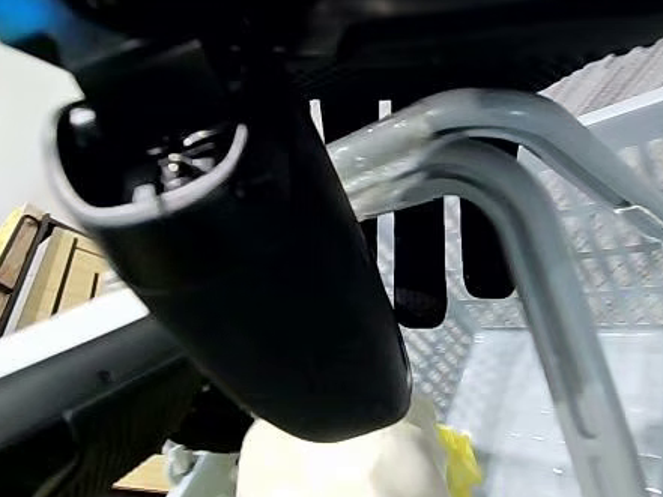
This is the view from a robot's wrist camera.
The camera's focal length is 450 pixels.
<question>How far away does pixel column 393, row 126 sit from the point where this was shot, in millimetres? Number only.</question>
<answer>90</answer>
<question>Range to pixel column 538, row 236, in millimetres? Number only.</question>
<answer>101</answer>
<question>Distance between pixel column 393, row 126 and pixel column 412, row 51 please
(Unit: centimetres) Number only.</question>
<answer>3</answer>
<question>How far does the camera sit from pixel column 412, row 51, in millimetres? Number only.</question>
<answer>59</answer>
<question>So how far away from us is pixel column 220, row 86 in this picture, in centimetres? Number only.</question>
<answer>6</answer>
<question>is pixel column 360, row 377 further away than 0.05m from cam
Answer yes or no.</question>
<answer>yes</answer>
